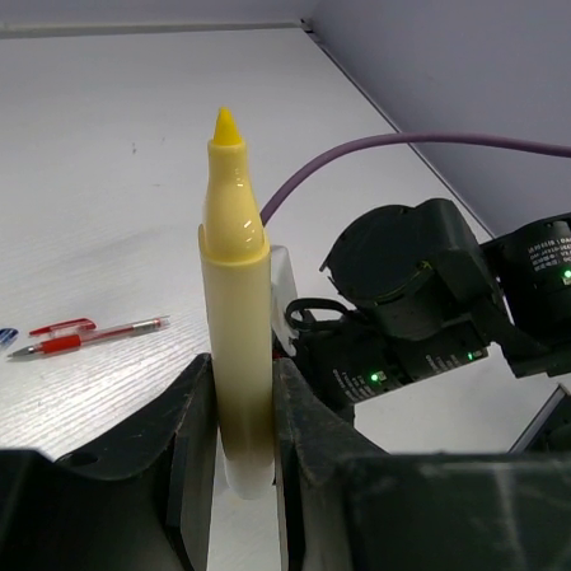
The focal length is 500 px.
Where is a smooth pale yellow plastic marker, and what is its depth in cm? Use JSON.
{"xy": [234, 248], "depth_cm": 10.0}
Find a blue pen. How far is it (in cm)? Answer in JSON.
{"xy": [3, 337], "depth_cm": 38.3}
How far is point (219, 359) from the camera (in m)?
0.116
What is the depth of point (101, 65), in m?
0.599
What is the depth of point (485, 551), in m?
0.030
